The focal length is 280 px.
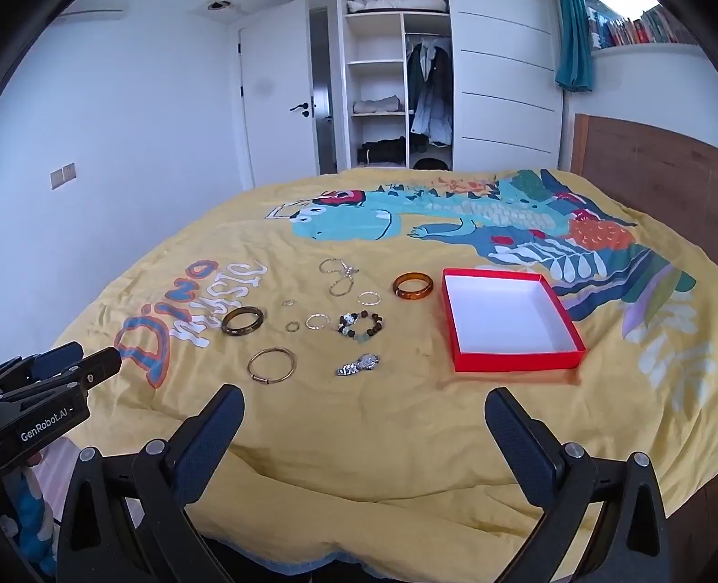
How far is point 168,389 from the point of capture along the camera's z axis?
330 mm

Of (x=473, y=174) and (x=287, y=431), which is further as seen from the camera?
(x=473, y=174)

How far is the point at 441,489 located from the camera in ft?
0.741

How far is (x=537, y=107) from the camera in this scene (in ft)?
4.048

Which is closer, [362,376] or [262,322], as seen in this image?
[362,376]

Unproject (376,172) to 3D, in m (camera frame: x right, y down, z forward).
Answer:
(0.083, -0.586, 1.306)

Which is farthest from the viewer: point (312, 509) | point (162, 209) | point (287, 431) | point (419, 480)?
point (162, 209)

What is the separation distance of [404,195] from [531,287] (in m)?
0.642

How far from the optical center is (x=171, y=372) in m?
0.356

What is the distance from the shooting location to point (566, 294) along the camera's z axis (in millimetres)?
461

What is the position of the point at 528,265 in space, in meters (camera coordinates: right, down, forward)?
(0.379, -0.063, 0.552)

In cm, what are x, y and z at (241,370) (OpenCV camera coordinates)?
(-16.8, 11.1, 36.8)

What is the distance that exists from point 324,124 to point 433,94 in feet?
2.887

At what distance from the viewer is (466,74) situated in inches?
48.29

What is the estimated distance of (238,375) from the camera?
1.180 ft

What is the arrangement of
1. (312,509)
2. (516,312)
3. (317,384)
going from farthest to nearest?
(516,312) → (317,384) → (312,509)

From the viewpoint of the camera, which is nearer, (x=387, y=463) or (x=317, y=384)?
(x=387, y=463)

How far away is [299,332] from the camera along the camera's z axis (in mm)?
439

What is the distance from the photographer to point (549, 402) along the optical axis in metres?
0.273

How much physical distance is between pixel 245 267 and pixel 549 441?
0.652 metres

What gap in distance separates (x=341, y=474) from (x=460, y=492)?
0.124 metres

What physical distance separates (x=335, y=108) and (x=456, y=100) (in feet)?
3.245

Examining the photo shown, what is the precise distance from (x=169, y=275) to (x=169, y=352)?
345 mm
